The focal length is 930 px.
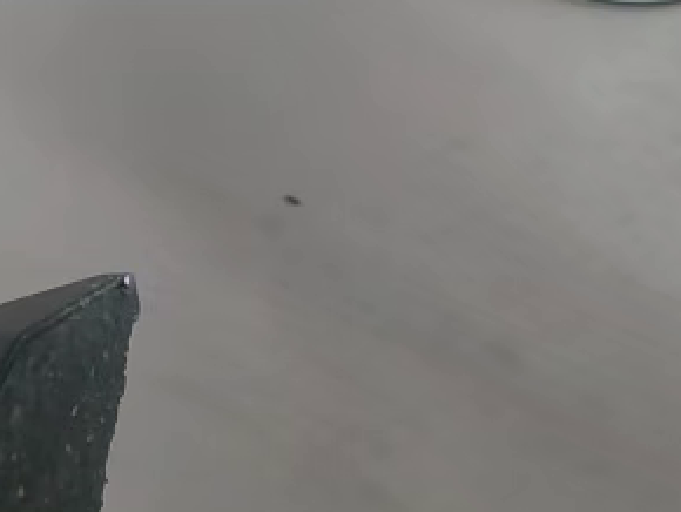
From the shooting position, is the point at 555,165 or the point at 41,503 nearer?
the point at 41,503

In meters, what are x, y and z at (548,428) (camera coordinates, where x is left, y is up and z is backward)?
(-0.034, -0.028, -0.149)

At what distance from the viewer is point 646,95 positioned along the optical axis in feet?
0.658

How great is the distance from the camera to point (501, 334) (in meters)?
0.162

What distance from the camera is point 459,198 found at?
18.3 cm

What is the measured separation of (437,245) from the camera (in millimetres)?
176

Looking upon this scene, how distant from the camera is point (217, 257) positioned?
0.573 feet

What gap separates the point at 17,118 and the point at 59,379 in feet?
0.439

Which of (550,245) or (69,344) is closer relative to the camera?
(69,344)

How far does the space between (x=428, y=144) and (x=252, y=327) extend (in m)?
0.056

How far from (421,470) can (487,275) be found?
41 millimetres

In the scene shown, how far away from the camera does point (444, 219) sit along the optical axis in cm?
17.9

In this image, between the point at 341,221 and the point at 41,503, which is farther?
the point at 341,221

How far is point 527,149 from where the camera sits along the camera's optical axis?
0.191m

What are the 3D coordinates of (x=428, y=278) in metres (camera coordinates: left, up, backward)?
(-0.016, -0.004, -0.171)

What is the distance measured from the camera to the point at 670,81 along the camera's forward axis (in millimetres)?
203

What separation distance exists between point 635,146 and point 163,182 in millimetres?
98

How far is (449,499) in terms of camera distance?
0.143 metres

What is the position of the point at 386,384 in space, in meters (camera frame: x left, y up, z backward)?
(-0.008, -0.022, -0.157)

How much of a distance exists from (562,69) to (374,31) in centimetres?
4.4

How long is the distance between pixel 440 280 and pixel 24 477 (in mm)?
108
